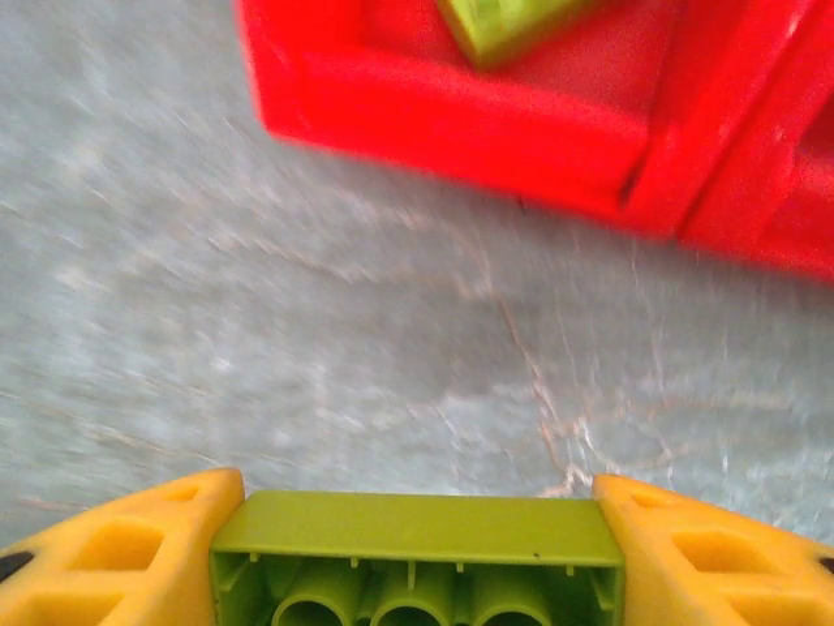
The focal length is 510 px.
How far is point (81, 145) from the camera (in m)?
0.191
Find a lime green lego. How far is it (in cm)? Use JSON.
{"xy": [398, 537], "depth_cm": 7.2}
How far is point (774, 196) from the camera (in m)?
0.116
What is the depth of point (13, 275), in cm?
19.2
